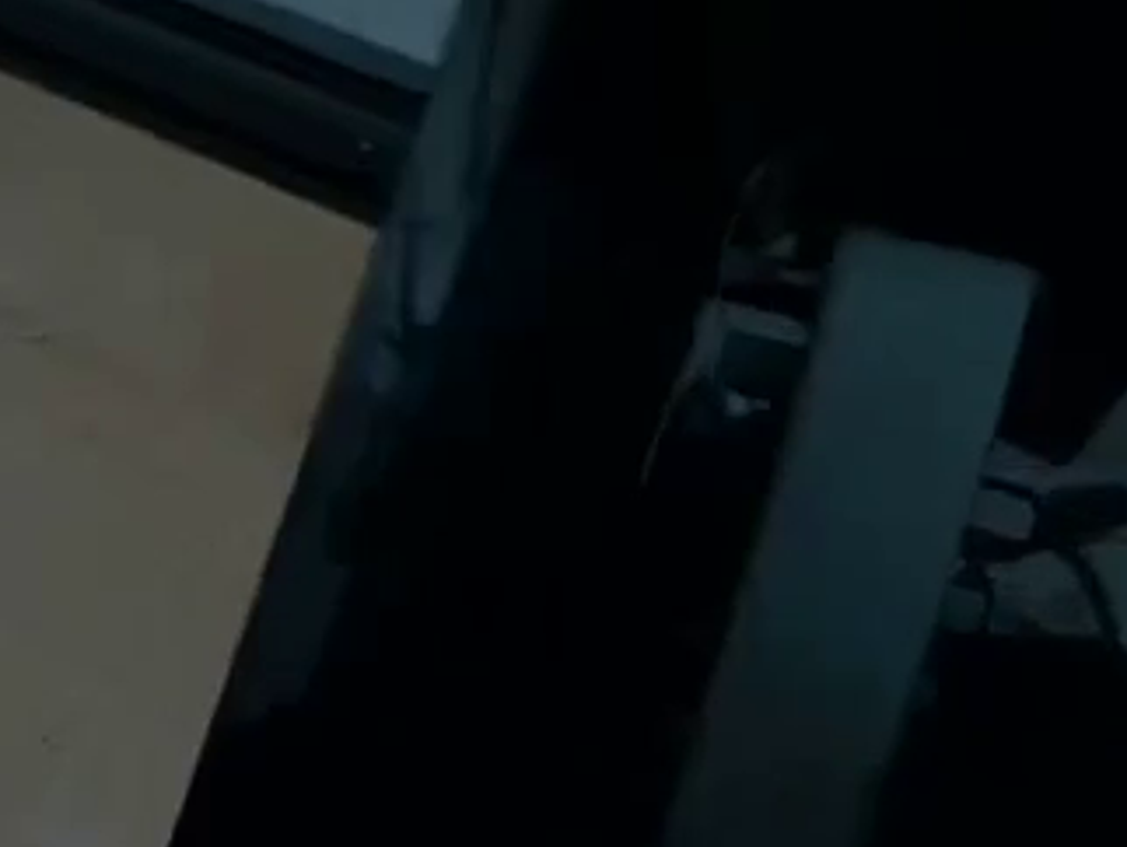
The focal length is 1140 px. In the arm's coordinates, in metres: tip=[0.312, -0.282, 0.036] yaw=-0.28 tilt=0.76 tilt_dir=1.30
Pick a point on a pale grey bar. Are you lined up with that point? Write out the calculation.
Pale grey bar: at (831, 635)
Spot straight below the gripper: (719, 760)
Offset right in the picture: about 0.006 m
Offset up in the picture: about 0.002 m
Picture right, in the arm's axes = (cos(yaw), sin(yaw)) = (cos(-0.28), sin(-0.28)) = (0.961, -0.276)
Picture up, in the arm's axes = (-sin(yaw), cos(yaw)) = (0.276, 0.961)
Move = offset right * picture right + offset up * picture up = 0.006 * (0.961, -0.276) + 0.002 * (0.276, 0.961) = (0.006, 0.000) m
Goal = tip + move = (0.312, -0.282) + (0.006, 0.000) = (0.318, -0.282) m
Length of the move = sqrt(0.006^2 + 0.000^2) = 0.006 m
Lined up (within 0.02 m)? 0.006 < 0.02, so yes
